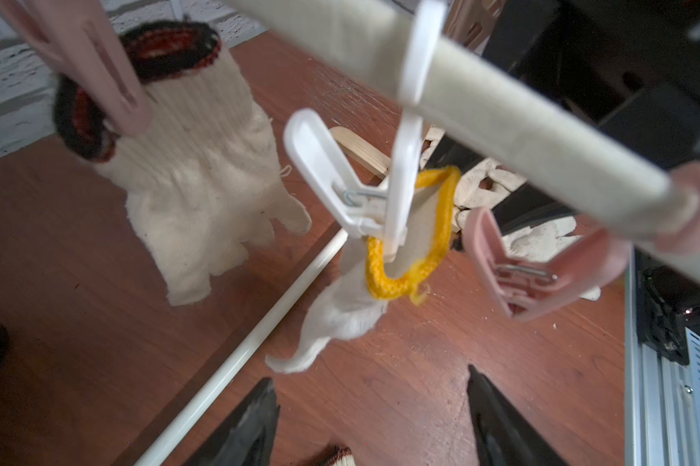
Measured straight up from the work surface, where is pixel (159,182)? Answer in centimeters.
about 16.1 cm
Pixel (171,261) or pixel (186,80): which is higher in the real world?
pixel (186,80)
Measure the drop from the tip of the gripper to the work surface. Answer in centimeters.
about 19.0 cm
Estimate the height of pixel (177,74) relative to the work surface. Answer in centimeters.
about 20.2 cm
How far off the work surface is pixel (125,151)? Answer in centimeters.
about 18.0 cm
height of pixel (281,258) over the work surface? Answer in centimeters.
about 0.0 cm
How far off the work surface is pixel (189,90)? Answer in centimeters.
about 19.5 cm
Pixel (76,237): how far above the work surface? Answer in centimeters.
about 0.0 cm
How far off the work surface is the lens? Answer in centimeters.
about 29.4 cm
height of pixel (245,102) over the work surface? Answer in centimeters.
about 18.5 cm
